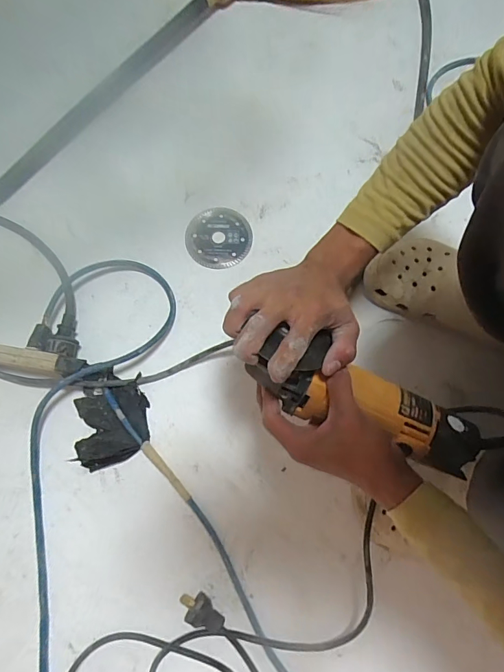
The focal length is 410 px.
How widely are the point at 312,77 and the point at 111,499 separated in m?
0.749

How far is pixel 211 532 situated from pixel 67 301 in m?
0.362

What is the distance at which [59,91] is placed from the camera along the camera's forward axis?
0.894 m

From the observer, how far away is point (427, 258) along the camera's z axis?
1.838 feet

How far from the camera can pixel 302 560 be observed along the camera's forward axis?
50.3 centimetres

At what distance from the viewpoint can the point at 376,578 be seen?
497 millimetres

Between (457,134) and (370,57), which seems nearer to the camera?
(457,134)

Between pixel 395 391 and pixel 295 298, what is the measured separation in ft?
0.453

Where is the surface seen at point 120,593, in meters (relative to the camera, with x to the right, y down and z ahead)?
(-0.157, 0.308, 0.483)

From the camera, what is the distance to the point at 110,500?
512 mm

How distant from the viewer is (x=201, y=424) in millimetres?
539

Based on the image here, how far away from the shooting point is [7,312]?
57.4 centimetres

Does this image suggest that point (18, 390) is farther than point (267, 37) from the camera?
No

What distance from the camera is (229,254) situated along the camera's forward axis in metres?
0.600

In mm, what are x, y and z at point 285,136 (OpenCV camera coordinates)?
(59, -356, 722)

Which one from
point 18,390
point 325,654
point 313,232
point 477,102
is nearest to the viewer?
point 477,102

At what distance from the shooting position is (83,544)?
1.631 feet

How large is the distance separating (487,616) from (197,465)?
332 mm

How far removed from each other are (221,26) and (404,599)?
0.894 metres

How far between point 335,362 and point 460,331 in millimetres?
290

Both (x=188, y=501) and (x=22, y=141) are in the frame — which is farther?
(x=22, y=141)

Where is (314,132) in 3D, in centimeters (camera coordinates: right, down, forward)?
(10.8, -35.1, 70.0)

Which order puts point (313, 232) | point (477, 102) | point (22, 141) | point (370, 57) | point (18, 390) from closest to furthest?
1. point (477, 102)
2. point (18, 390)
3. point (313, 232)
4. point (370, 57)
5. point (22, 141)
